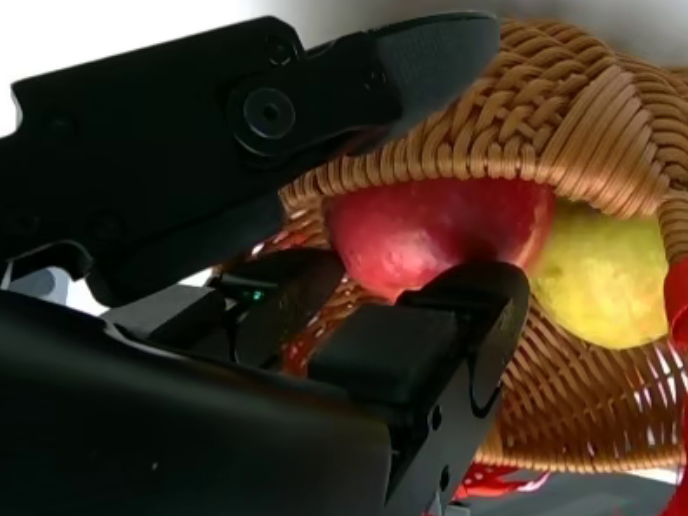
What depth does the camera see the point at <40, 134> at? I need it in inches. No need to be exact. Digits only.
3
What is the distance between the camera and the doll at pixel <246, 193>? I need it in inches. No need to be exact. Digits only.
Doll not visible
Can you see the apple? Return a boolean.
True
